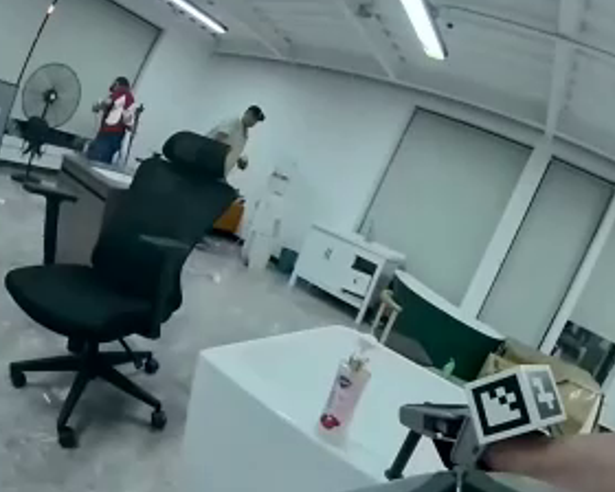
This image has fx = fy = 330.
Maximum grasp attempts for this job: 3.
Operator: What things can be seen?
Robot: An office chair, a pump bottle, a white table, a white cabinet, a standing fan, two people and a cube with black-and-white markers are in view.
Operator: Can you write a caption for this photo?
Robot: A tilted view of a bright room with a pump bottle in the foreground and two people in the background.
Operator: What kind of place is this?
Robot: An indoor office-like room
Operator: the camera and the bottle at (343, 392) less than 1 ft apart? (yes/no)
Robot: No.
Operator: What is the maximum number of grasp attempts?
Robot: The maximum is 3 grasp attempts.
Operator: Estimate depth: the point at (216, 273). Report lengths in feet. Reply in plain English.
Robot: Somewhere near 11.5 ft.
